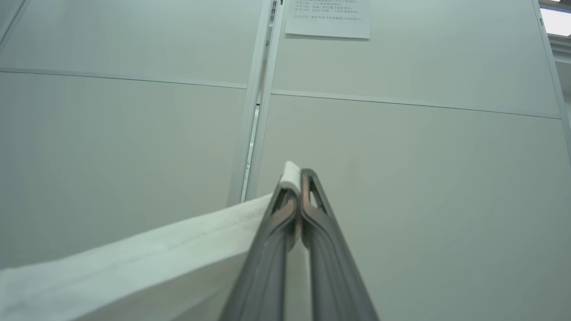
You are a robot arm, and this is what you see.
1. Can you tell how far the spot at <17, 212> is from the camera?
A) 203.0 cm
B) 103.5 cm
C) 73.9 cm
D) 144.9 cm
C
2. Can you tell how far the spot at <359, 19> is from the camera?
A) 161.2 cm
B) 58.9 cm
C) 97.5 cm
D) 266.7 cm
C
3. Can you tell how far the spot at <73, 144> is from the camera?
A) 155.3 cm
B) 81.9 cm
B
4. Can you tell how far the spot at <330, 142> is from the camera?
A) 590.1 cm
B) 158.1 cm
C) 81.9 cm
D) 305.5 cm
C
5. Can you tell how far the spot at <182, 140> is from the camera?
A) 82.6 cm
B) 58.7 cm
A
